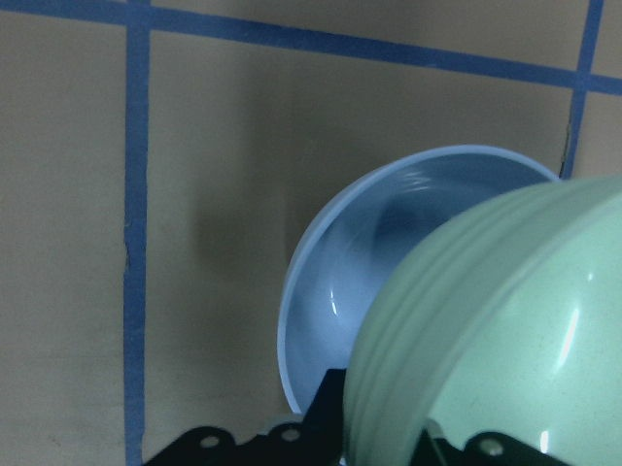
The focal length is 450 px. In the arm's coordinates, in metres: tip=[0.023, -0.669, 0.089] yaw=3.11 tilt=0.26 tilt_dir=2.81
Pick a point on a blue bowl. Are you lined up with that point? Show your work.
Blue bowl: at (341, 291)
Going straight down, the gripper lands at: (309, 331)
Offset right in the picture: about 0.022 m
Offset up in the picture: about 0.014 m
Picture right, in the arm's axes = (cos(yaw), sin(yaw)) = (cos(3.11), sin(3.11)) = (-1.000, 0.032)
Picture up, in the arm's axes = (-sin(yaw), cos(yaw)) = (-0.032, -1.000)
Move = offset right * picture right + offset up * picture up = 0.022 * (-1.000, 0.032) + 0.014 * (-0.032, -1.000) = (-0.022, -0.013) m
Target = tip + move = (0.023, -0.669) + (-0.022, -0.013) = (0.001, -0.682) m
Distance to move = sqrt((-0.022)^2 + (-0.013)^2) = 0.026 m
Lined up (within 0.02 m)? 0.026 >= 0.02, so no
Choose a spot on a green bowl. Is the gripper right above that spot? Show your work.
Green bowl: at (504, 331)
Going straight down, the gripper lands at: (309, 331)
Offset right in the picture: about 0.063 m
Offset up in the picture: about 0.017 m
Picture right, in the arm's axes = (cos(yaw), sin(yaw)) = (cos(3.11), sin(3.11)) = (-1.000, 0.032)
Picture up, in the arm's axes = (-sin(yaw), cos(yaw)) = (-0.032, -1.000)
Move = offset right * picture right + offset up * picture up = 0.063 * (-1.000, 0.032) + 0.017 * (-0.032, -1.000) = (-0.064, -0.015) m
Target = tip + move = (0.023, -0.669) + (-0.064, -0.015) = (-0.041, -0.684) m
Distance to move = sqrt((-0.064)^2 + (-0.015)^2) = 0.066 m
Lined up (within 0.02 m)? 0.066 >= 0.02, so no
